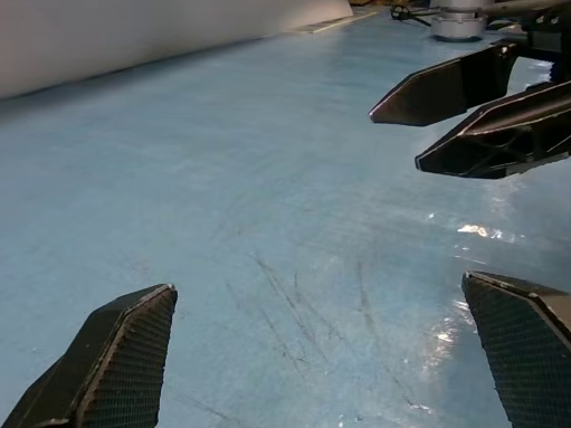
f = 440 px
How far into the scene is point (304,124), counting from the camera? 0.404 m.
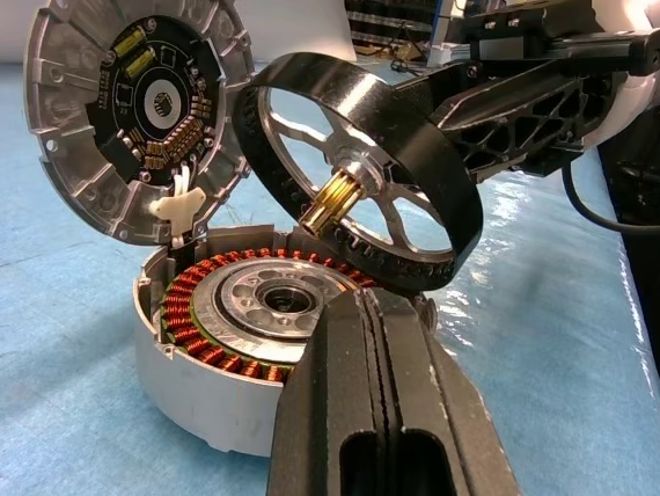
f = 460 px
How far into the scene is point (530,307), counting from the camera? 0.224 m.
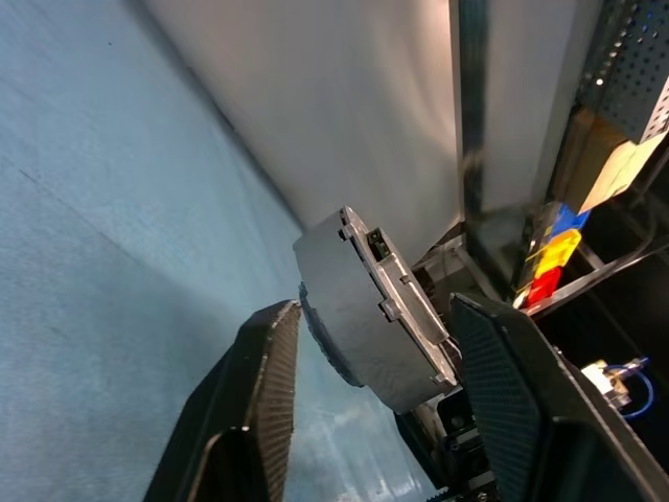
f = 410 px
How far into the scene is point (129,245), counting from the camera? 0.198 m.
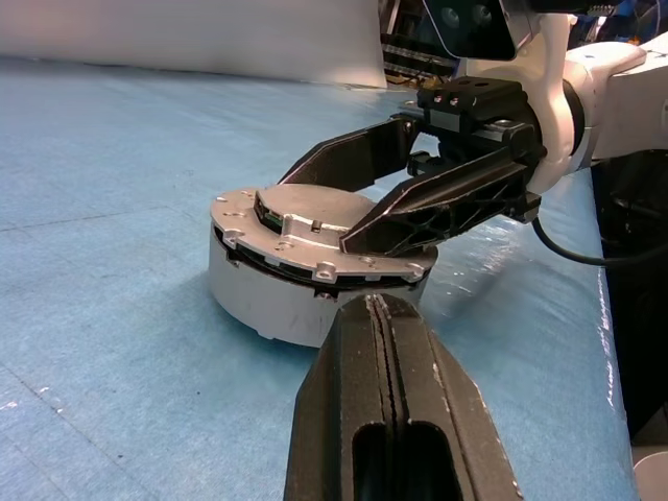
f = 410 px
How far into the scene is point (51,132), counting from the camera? 0.301 m.
